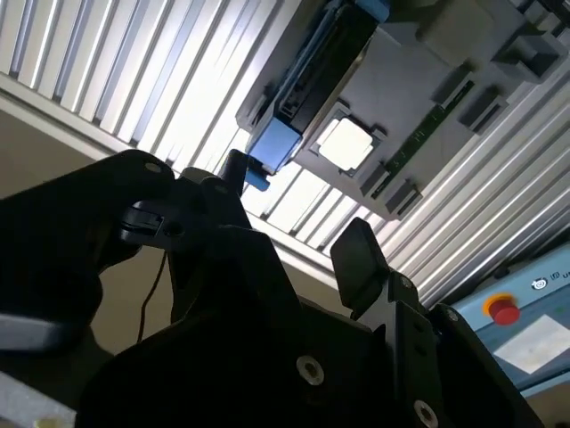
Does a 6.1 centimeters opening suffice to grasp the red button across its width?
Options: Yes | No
Yes
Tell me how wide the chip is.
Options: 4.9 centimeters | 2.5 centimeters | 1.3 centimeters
4.9 centimeters
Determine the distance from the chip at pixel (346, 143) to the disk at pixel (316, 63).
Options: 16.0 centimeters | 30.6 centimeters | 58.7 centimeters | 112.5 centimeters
16.0 centimeters
